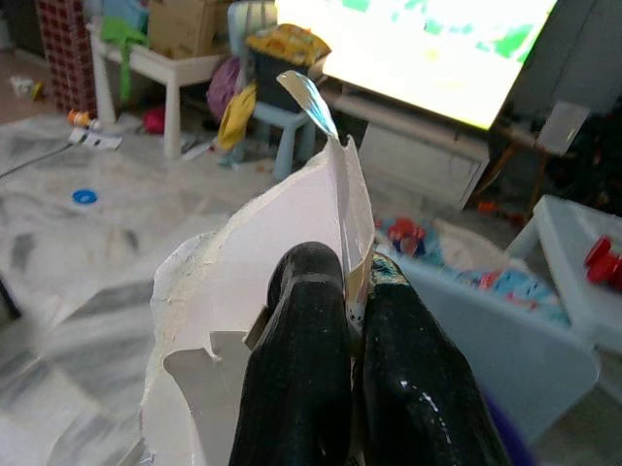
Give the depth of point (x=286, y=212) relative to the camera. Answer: 12.5 centimeters
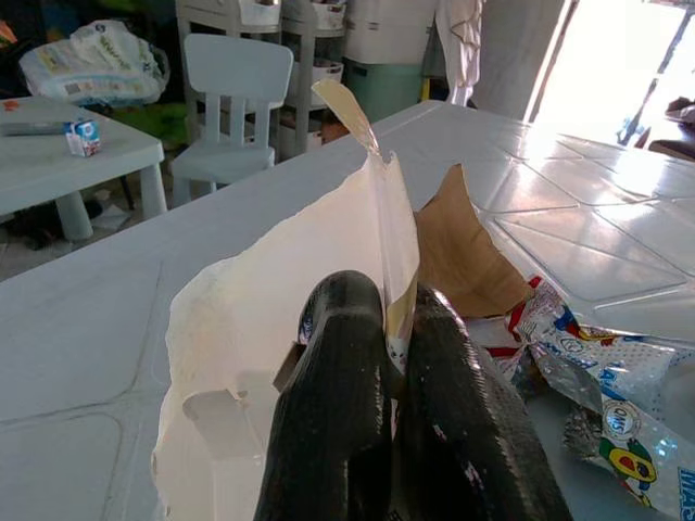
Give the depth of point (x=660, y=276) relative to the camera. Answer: 28.9 centimeters
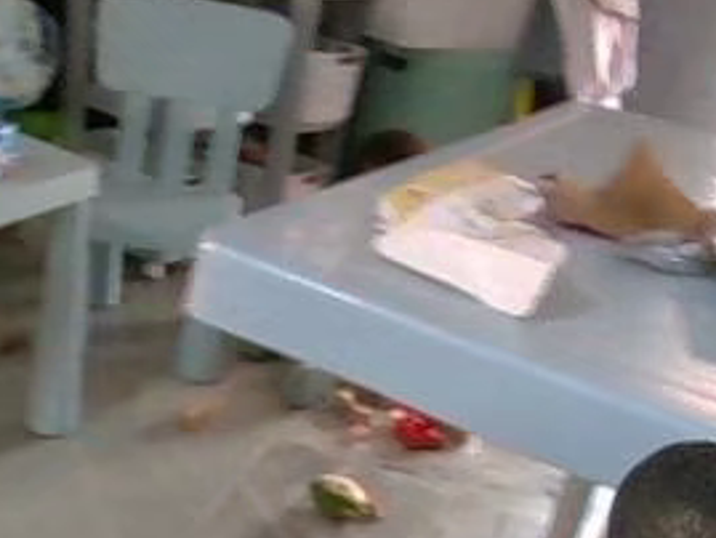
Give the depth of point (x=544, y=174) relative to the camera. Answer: 85.5 centimeters
